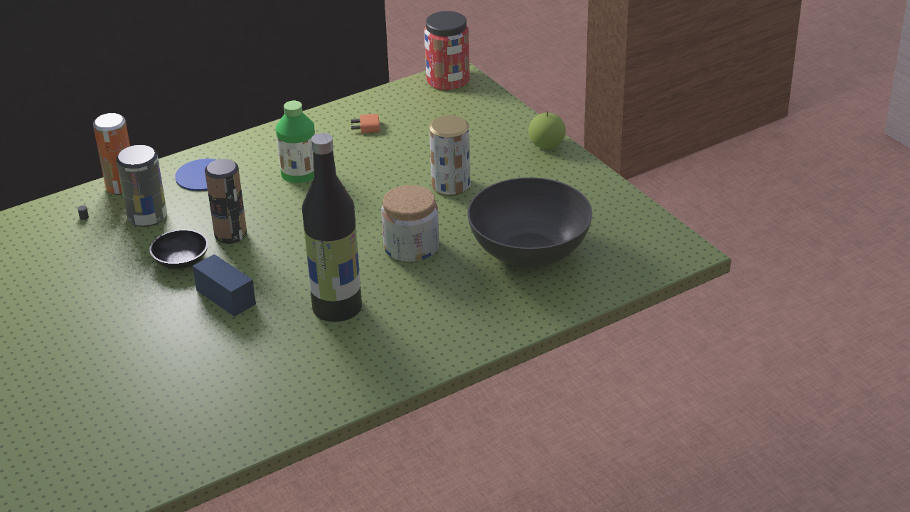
Q: the jar at <447, 50> or point <252, 461> nearer to camera
A: point <252, 461>
Q: Determine the distance from the bottle at <295, 144> to the jar at <447, 50>. Report lengths in m.
A: 0.39 metres
Q: Any idea how far the can at <226, 200> is from point <739, 491>? Report lengths in m.
A: 1.33 metres
Q: Let me check the distance from point <603, 155> to point <168, 150>. Report lengths in m.
A: 1.42 metres
Q: Which one is less deep in the scene, the bottle at <295, 144> or point <168, 150>?
A: the bottle at <295, 144>
Q: What's the z-distance of point <603, 155> from the camera? Report lengths in m.
A: 4.06 metres
